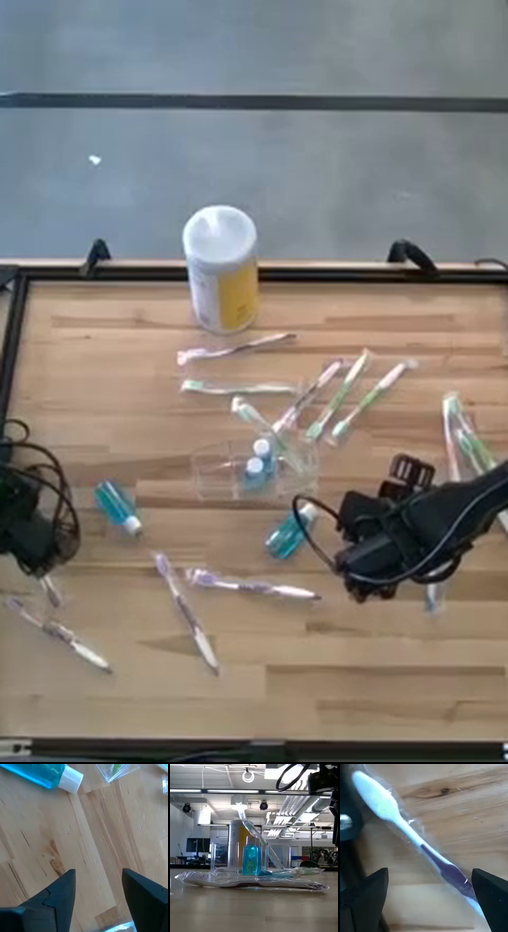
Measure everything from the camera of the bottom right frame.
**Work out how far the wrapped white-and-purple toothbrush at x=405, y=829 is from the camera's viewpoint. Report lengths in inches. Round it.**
Roughly 4 inches

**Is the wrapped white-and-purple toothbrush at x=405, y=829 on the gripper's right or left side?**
Left

